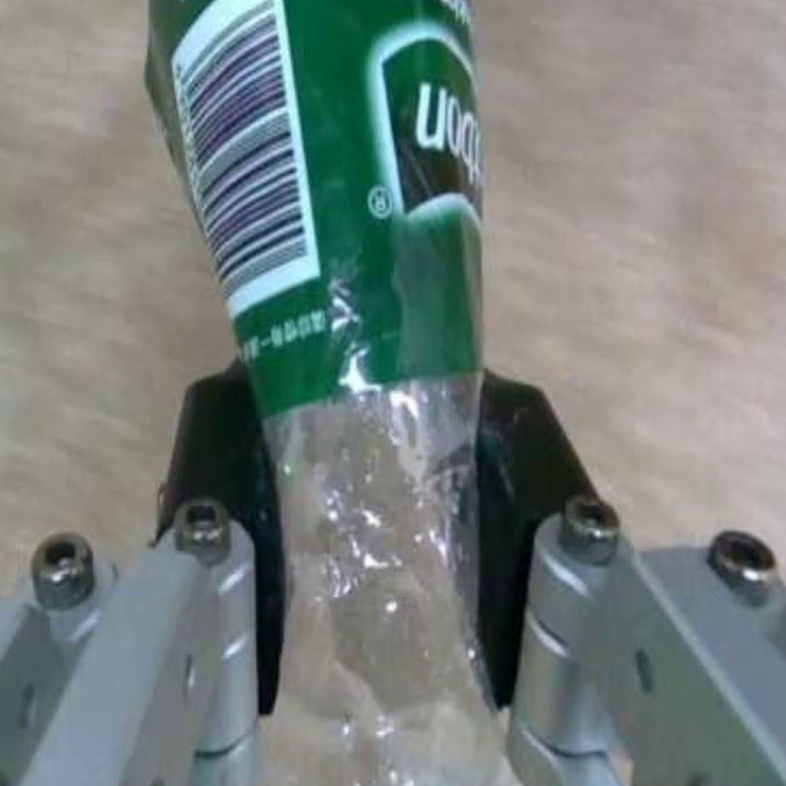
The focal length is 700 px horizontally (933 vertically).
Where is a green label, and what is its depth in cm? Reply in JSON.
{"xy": [312, 90], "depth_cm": 9.8}
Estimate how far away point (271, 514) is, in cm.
9.8
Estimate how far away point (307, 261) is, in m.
0.101
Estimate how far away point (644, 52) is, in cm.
27.4
